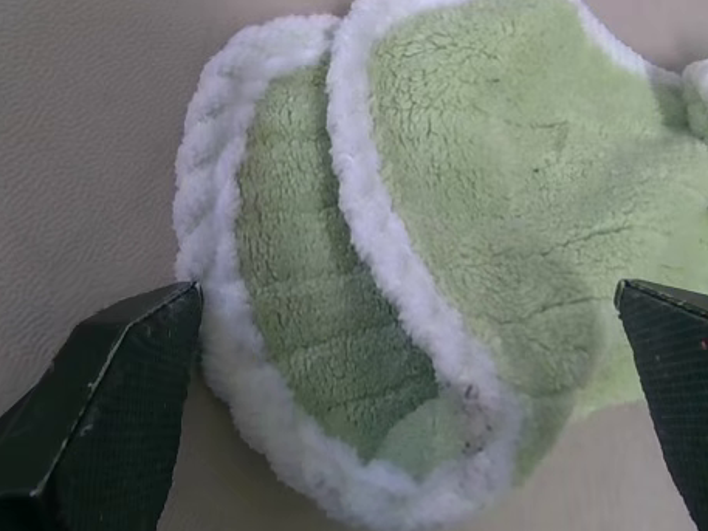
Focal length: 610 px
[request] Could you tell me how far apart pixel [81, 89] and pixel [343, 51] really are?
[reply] About 4.5 centimetres, straight-line.
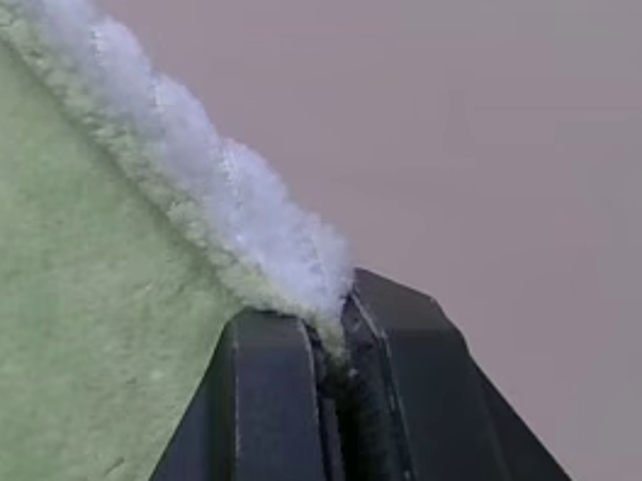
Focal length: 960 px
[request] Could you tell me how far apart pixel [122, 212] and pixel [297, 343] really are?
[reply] About 4.4 centimetres, straight-line.
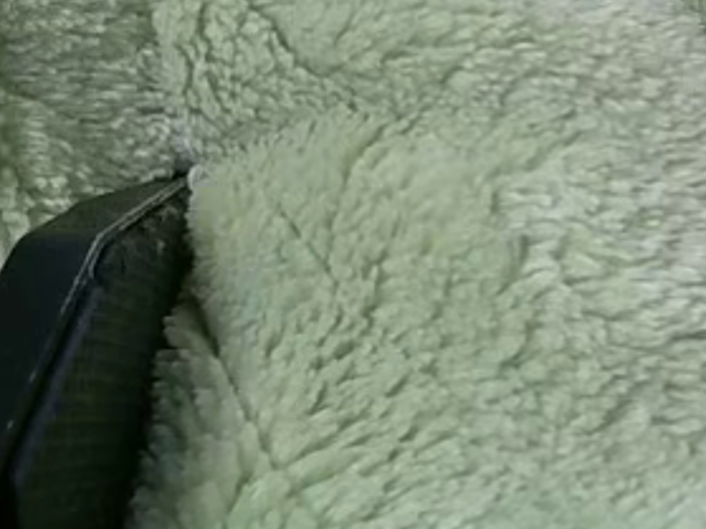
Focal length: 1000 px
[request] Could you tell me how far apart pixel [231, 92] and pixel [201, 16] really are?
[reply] About 0.7 centimetres, straight-line.
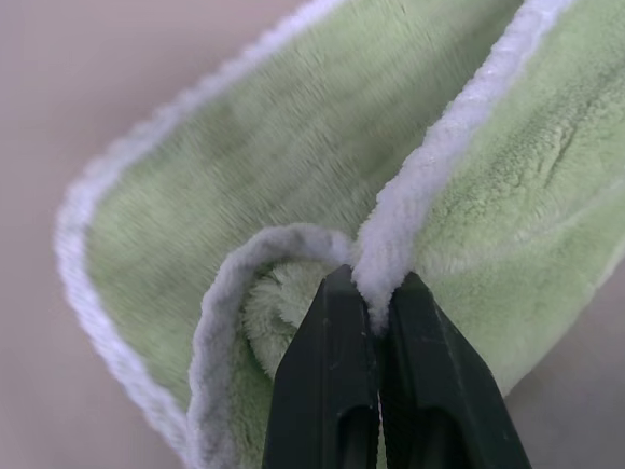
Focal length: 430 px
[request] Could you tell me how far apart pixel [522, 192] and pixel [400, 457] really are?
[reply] About 7.3 centimetres, straight-line.
